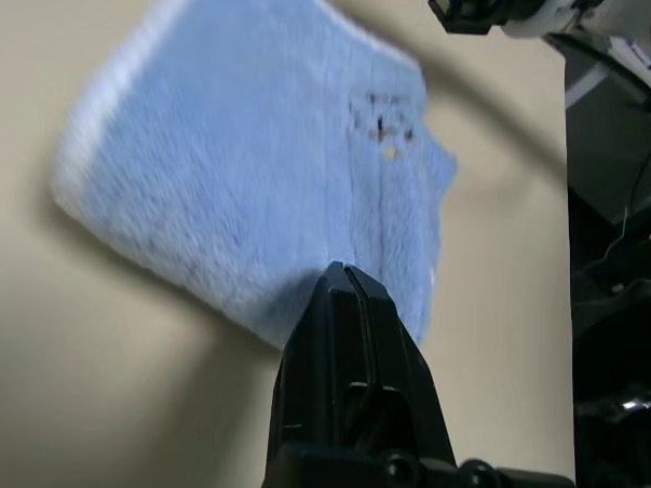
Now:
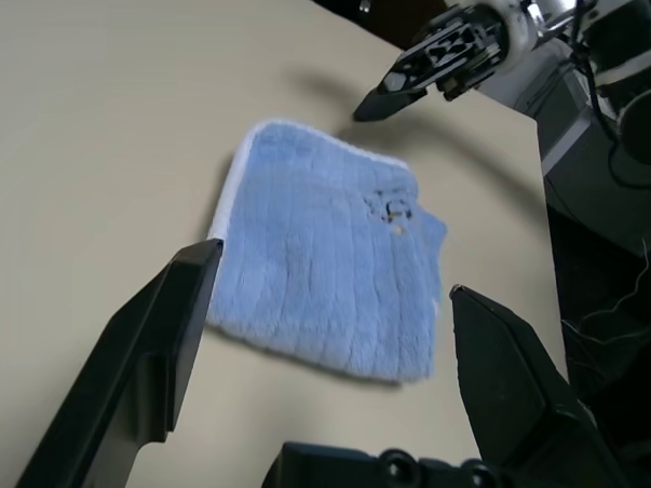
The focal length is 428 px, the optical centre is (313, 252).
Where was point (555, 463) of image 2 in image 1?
on the gripper
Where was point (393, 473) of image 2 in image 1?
on the gripper
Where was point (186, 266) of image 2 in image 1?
on the gripper
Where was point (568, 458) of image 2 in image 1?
on the gripper
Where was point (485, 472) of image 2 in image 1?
on the gripper
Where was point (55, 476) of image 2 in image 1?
on the gripper
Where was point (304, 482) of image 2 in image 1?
on the gripper
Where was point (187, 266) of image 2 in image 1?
on the gripper
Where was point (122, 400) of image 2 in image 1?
on the gripper
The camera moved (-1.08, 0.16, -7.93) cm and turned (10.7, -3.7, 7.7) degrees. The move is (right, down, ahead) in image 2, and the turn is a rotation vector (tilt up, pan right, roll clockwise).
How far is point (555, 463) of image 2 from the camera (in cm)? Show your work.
Same point in image 1: it moves with the camera, so can't triangulate
Depth ≈ 8.1 cm
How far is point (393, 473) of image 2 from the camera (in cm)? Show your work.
Same point in image 1: it moves with the camera, so can't triangulate
Depth ≈ 6.0 cm
